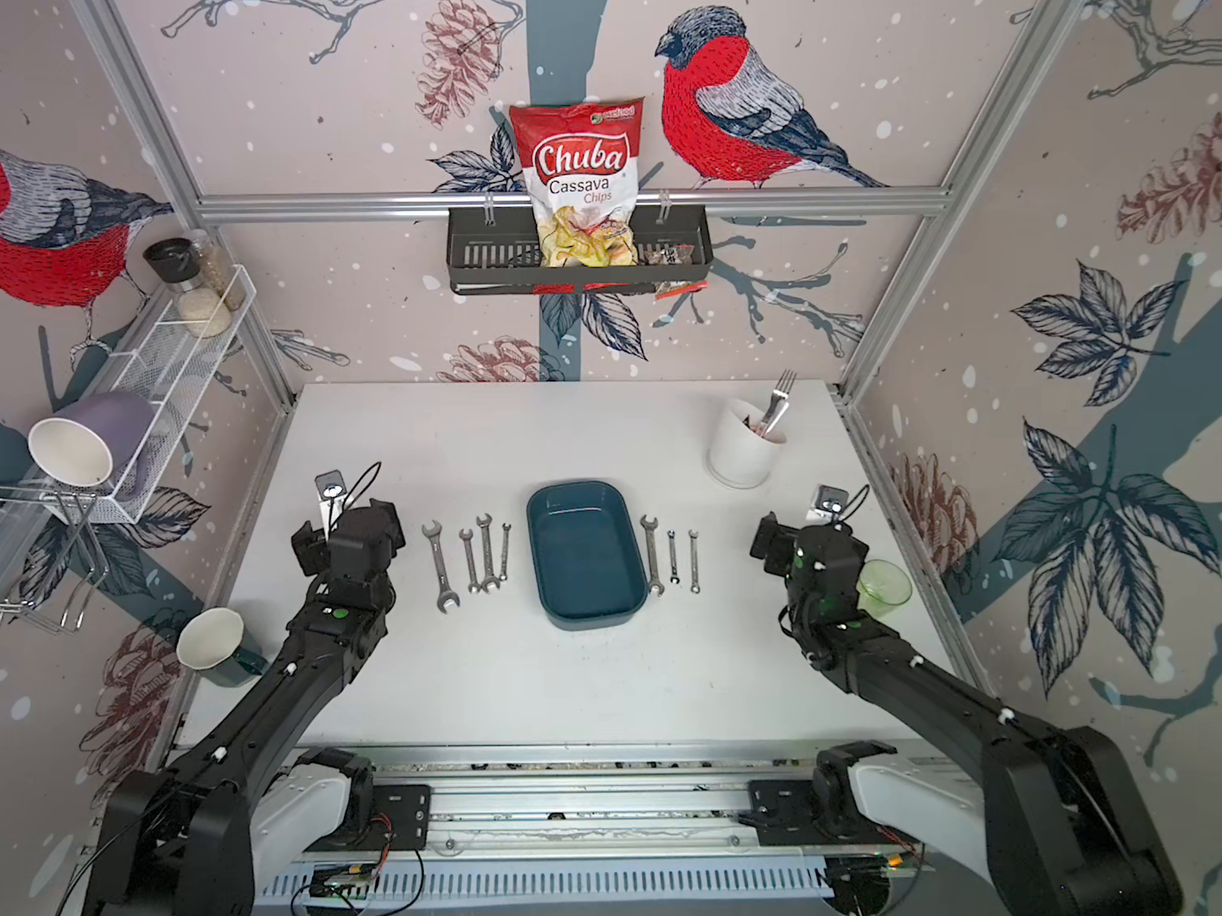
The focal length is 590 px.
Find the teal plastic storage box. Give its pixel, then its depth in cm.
(584, 540), 100.3 cm
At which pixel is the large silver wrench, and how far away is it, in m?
(447, 598), 0.940 m
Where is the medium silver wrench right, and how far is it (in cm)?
(648, 524), 103.3 cm
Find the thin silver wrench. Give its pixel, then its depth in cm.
(505, 574), 97.2 cm
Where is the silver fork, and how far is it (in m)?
(781, 394), 1.054 m
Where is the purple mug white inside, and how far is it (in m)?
(116, 435), 0.617 m
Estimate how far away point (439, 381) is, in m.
1.263
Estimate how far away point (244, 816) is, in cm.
40.8
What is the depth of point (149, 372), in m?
0.812
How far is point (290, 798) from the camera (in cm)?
56.5
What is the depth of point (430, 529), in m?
1.027
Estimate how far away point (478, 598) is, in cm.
94.4
